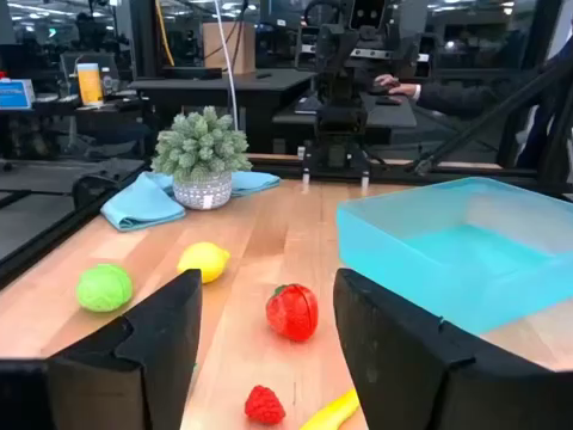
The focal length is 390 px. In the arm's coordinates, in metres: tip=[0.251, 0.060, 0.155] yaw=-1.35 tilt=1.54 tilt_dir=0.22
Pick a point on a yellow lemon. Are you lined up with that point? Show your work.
Yellow lemon: pixel (203, 257)
Where the gripper would land if it went straight down: below the image
Gap right in the image ≈ -0.045 m
Gap up in the image ≈ 0.264 m
Image right, in the arm's axes = (cos(yaw), sin(yaw)) = (cos(-1.35), sin(-1.35)) = (0.219, -0.976)
Image up, in the arm's axes = (-sin(yaw), cos(yaw)) = (0.976, 0.219)
Move = gap right × image right + gap up × image up = -0.045 × (0.219, -0.976) + 0.264 × (0.976, 0.219) = (0.248, 0.102) m
Goal = tip + move = (0.251, 0.060) + (0.248, 0.102) = (0.499, 0.162) m
Distance to move = √(0.248² + 0.102²) = 0.268 m
Lined up (within 0.02 m)? 0.268 ≥ 0.02, so no
